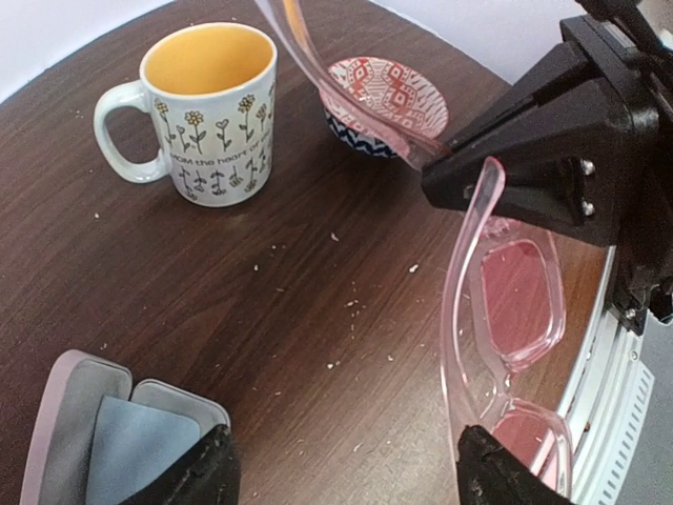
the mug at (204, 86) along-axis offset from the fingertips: 8.0 in
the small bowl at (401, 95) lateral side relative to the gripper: right
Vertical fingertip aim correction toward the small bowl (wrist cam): up
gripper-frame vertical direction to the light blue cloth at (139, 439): down
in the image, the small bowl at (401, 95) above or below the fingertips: above
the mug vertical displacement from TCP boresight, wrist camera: 4.4 in up
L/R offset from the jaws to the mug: 4.4 in left
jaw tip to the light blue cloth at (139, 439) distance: 6.8 in
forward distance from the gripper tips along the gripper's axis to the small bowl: 12.1 in
